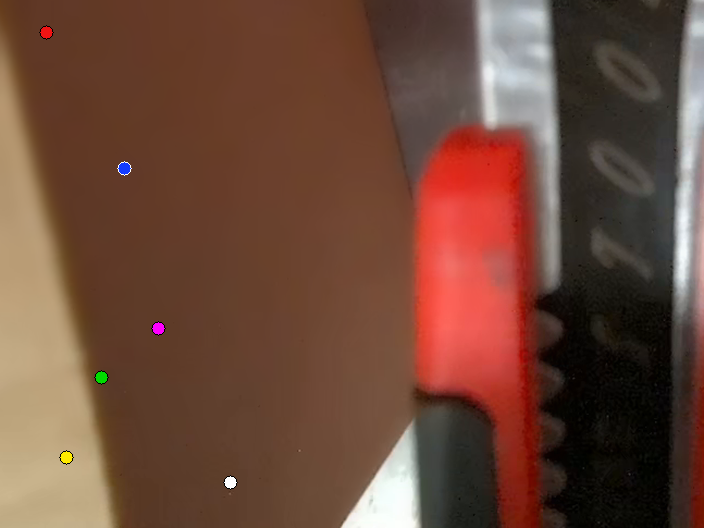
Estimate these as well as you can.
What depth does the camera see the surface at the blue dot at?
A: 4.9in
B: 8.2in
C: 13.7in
A: 4.9in
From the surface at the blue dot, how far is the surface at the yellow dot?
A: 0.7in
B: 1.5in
B: 1.5in
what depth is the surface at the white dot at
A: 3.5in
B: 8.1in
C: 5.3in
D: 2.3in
C: 5.3in
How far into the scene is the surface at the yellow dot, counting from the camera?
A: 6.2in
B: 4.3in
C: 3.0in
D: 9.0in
B: 4.3in
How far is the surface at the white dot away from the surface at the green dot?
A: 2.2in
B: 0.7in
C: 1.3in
C: 1.3in
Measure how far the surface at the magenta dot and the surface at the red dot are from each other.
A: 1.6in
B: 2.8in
A: 1.6in
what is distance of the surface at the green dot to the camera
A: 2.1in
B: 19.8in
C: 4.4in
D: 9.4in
C: 4.4in
